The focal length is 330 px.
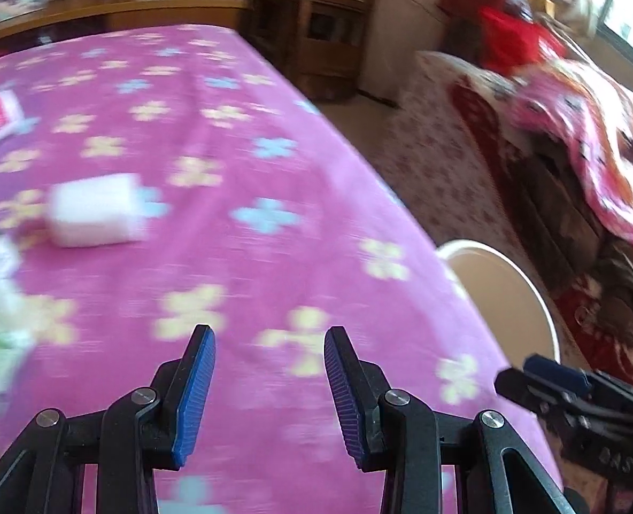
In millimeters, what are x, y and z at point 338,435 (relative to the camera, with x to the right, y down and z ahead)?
(15, 97, 160)

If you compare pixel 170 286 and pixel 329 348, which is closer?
pixel 329 348

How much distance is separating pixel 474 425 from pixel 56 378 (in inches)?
7.36

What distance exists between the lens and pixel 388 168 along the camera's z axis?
102.5 centimetres

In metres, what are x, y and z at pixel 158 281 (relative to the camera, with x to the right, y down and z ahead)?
(-0.094, 0.015, 0.181)

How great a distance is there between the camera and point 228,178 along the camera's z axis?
9.99 inches

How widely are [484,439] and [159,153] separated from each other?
289 mm

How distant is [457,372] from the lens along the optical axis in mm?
209

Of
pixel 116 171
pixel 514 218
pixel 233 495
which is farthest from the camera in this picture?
pixel 514 218

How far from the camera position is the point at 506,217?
2.175ft

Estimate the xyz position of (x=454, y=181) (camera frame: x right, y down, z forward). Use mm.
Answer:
(365, -193, 795)

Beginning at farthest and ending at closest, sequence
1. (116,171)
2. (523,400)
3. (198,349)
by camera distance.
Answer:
(116,171)
(523,400)
(198,349)

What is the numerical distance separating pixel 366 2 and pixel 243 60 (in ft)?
3.786

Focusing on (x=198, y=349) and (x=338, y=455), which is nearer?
(x=198, y=349)

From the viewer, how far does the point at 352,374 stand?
0.091 meters

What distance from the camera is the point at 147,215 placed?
0.681 ft

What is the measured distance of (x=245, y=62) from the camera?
1.409 feet

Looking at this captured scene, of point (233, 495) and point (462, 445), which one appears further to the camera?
point (233, 495)

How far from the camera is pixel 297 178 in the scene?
280 mm

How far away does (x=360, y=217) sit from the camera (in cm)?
27.3

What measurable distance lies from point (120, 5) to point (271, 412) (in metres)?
1.374

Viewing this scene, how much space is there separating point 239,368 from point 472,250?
1.299ft

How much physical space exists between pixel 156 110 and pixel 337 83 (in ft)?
4.137
